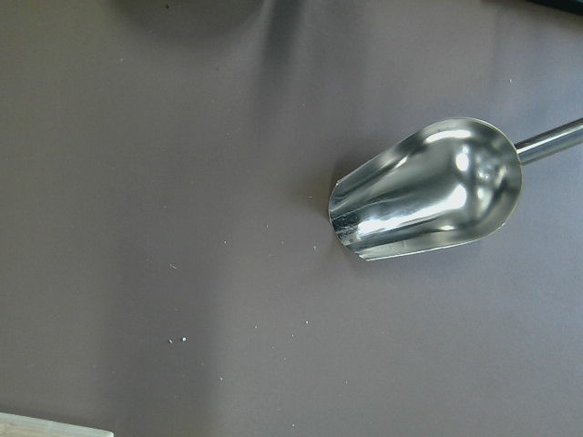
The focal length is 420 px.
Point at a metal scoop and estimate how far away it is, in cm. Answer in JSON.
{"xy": [428, 187], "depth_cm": 33.6}
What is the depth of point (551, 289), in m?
0.372
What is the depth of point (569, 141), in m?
0.322
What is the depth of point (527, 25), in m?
0.372
